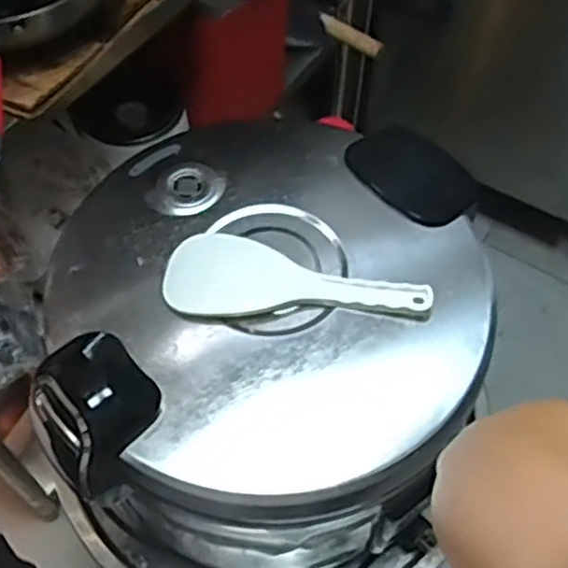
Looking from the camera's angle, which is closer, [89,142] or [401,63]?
[89,142]

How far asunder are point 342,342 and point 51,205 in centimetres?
65.6

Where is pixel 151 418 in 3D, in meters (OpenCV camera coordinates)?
(-0.117, 0.117, 0.634)

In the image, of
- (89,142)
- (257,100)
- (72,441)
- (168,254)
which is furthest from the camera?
(257,100)

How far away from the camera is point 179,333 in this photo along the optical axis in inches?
26.29

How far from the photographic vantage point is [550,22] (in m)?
1.406

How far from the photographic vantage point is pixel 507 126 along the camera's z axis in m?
1.644

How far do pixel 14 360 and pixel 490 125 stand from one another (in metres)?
1.182

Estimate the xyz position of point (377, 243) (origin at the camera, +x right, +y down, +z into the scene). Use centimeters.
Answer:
(9.5, -4.2, 73.3)

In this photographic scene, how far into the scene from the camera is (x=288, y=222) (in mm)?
732

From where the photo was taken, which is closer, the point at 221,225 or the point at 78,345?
the point at 78,345

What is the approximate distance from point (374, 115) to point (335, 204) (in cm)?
113.3

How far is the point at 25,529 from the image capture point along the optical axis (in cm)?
138.1

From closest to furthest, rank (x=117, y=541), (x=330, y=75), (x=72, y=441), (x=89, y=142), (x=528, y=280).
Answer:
1. (x=72, y=441)
2. (x=117, y=541)
3. (x=89, y=142)
4. (x=330, y=75)
5. (x=528, y=280)

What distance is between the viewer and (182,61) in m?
1.218

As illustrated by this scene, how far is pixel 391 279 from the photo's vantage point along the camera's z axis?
2.327 feet

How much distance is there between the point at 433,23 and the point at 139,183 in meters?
1.050

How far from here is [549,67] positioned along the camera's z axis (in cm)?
148.9

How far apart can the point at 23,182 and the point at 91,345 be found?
57.8 centimetres

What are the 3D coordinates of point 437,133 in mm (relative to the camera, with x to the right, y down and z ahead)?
(377, -372, 1774)

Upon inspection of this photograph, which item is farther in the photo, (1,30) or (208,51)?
(208,51)

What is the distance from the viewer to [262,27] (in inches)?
49.24

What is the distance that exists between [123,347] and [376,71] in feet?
4.098
